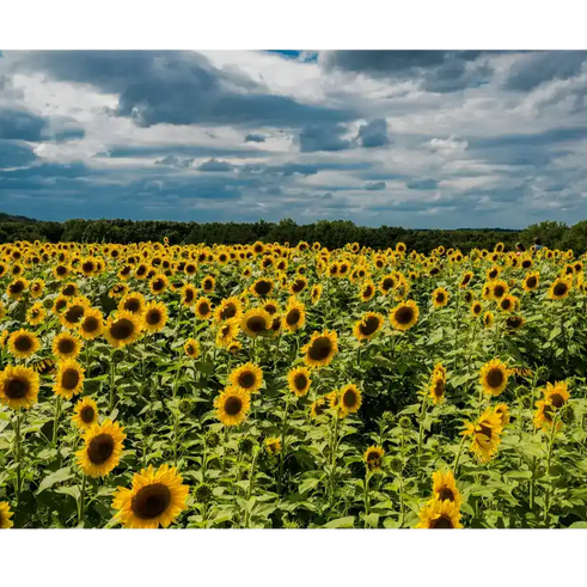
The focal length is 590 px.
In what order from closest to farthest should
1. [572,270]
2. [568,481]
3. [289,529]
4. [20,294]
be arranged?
[289,529] < [568,481] < [20,294] < [572,270]

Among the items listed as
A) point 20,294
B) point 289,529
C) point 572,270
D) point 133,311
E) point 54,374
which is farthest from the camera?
point 572,270

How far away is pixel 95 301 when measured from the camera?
314 inches

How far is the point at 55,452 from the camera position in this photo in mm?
3620

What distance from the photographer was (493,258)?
13335 millimetres

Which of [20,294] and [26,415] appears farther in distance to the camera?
[20,294]

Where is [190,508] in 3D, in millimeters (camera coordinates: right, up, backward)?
(-614, -1286, -3561)

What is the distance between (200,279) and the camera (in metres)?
9.68

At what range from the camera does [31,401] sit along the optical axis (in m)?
3.74

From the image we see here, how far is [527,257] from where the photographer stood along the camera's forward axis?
1154 centimetres

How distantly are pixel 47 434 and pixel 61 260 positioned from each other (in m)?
6.35

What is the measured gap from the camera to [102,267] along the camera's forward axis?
8.91 metres

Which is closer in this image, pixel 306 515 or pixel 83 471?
pixel 83 471

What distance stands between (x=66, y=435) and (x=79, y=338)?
124cm

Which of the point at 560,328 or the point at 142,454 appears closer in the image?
the point at 142,454

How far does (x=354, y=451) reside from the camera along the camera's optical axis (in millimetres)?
4327

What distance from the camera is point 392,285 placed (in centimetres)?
858

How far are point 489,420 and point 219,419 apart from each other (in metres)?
1.75

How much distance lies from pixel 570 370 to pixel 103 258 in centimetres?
768

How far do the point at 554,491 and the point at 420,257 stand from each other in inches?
408

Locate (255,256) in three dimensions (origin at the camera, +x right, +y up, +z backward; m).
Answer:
(-0.74, 0.72, -11.56)

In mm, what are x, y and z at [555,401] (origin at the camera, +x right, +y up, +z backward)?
(1647, -677, -3712)

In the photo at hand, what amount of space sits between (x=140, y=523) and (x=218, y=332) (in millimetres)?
3037
